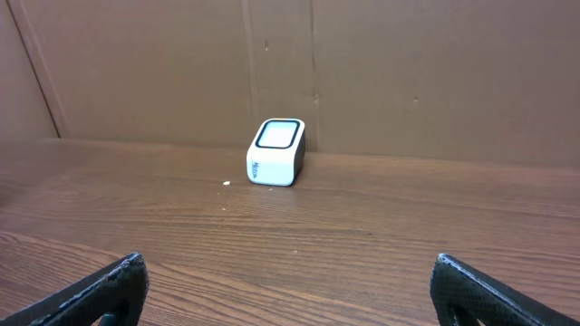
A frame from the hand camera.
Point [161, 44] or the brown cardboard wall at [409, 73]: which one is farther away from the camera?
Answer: Point [161, 44]
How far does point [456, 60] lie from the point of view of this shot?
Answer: About 51.9 cm
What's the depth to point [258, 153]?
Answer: About 52.9 cm
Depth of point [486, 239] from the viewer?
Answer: About 37.1 cm
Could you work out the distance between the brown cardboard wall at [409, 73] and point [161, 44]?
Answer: About 55.6 cm
